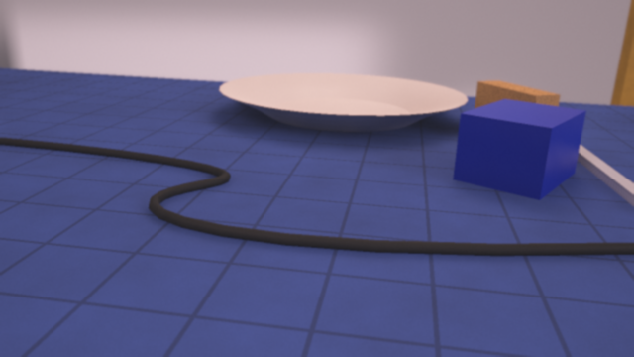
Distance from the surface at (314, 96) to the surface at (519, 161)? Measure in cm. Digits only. 28.6
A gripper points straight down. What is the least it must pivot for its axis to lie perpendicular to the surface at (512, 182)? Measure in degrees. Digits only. 90
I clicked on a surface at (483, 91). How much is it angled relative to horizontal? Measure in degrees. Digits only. 90
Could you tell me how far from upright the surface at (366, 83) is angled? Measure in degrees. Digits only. 65
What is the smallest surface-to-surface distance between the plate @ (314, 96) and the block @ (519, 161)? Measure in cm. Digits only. 5.4
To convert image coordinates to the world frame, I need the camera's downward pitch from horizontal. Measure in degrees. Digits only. 18
